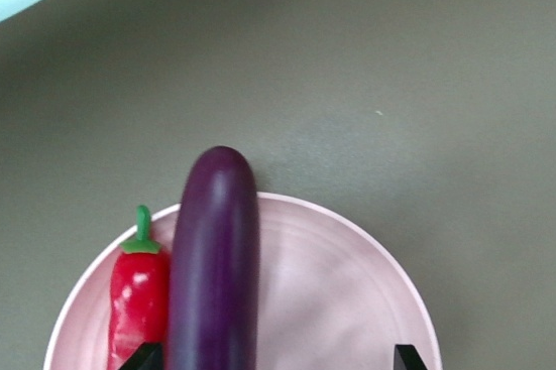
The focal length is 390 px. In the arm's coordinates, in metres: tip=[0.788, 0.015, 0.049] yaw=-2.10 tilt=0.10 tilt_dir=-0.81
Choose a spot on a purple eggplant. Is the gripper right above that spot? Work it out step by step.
Purple eggplant: pixel (214, 301)
Where the gripper would land: (283, 318)
Offset right in the image ≈ -0.027 m
Offset up in the image ≈ 0.021 m
Image right, in the arm's axes = (cos(yaw), sin(yaw)) = (cos(-2.10), sin(-2.10)) = (-0.505, -0.863)
Image up, in the arm's axes = (-sin(yaw), cos(yaw)) = (0.863, -0.505)
Move = offset right × image right + offset up × image up = -0.027 × (-0.505, -0.863) + 0.021 × (0.863, -0.505) = (0.032, 0.013) m
New position = tip + move = (0.788, 0.015) + (0.032, 0.013) = (0.820, 0.028) m
Length of the move = √(0.032² + 0.013²) = 0.035 m
Lined up (within 0.02 m)? 0.035 ≥ 0.02, so no
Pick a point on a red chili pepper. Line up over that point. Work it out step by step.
Red chili pepper: pixel (138, 301)
Where the gripper would land: (283, 318)
Offset right in the image ≈ -0.066 m
Offset up in the image ≈ 0.018 m
Image right, in the arm's axes = (cos(yaw), sin(yaw)) = (cos(-2.10), sin(-2.10)) = (-0.505, -0.863)
Image up, in the arm's axes = (-sin(yaw), cos(yaw)) = (0.863, -0.505)
Move = offset right × image right + offset up × image up = -0.066 × (-0.505, -0.863) + 0.018 × (0.863, -0.505) = (0.049, 0.048) m
New position = tip + move = (0.788, 0.015) + (0.049, 0.048) = (0.837, 0.063) m
Length of the move = √(0.049² + 0.048²) = 0.069 m
Lined up before moving (within 0.02 m)? 0.069 ≥ 0.02, so no
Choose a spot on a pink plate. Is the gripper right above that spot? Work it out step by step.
Pink plate: pixel (322, 321)
Where the gripper would land: (283, 318)
Offset right in the image ≈ 0.021 m
Offset up in the image ≈ -0.002 m
Image right, in the arm's axes = (cos(yaw), sin(yaw)) = (cos(-2.10), sin(-2.10)) = (-0.505, -0.863)
Image up, in the arm's axes = (-sin(yaw), cos(yaw)) = (0.863, -0.505)
Move = offset right × image right + offset up × image up = 0.021 × (-0.505, -0.863) + (-0.002) × (0.863, -0.505) = (-0.012, -0.017) m
New position = tip + move = (0.788, 0.015) + (-0.012, -0.017) = (0.776, -0.002) m
Length of the move = √((-0.012)² + (-0.017)²) = 0.021 m
Lined up (within 0.02 m)? 0.021 ≥ 0.02, so no
